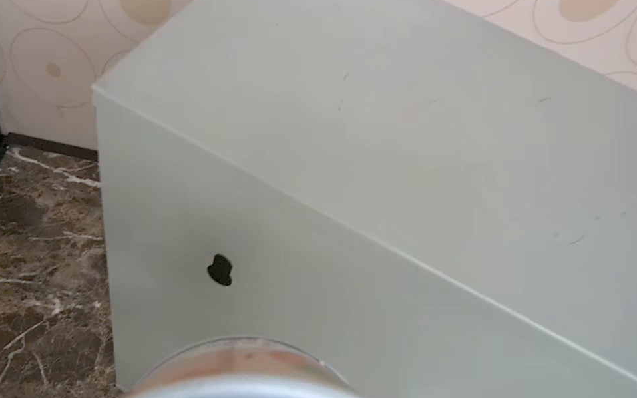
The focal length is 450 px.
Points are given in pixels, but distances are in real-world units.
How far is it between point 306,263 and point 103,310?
36.6 cm

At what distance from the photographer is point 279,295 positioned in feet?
0.712

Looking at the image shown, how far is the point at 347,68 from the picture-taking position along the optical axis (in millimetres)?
240

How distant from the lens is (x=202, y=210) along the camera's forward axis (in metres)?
0.198

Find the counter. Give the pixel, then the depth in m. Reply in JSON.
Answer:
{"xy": [438, 158], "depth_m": 0.218}

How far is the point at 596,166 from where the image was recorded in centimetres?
25.5

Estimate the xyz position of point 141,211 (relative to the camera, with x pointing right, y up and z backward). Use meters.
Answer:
(-0.090, -0.006, -0.214)

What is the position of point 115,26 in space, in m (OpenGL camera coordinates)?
(-0.235, 0.185, -0.501)

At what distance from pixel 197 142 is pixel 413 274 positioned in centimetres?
9.7

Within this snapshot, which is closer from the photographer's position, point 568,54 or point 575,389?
point 575,389

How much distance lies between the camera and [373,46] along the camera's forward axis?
26.1 centimetres

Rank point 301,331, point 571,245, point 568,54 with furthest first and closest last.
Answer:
point 568,54
point 301,331
point 571,245

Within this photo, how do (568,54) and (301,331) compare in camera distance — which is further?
(568,54)

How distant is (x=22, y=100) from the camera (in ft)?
1.826

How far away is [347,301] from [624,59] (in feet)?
1.739

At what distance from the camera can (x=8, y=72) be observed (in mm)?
527

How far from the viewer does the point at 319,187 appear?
0.183 m

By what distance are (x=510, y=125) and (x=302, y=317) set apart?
141mm
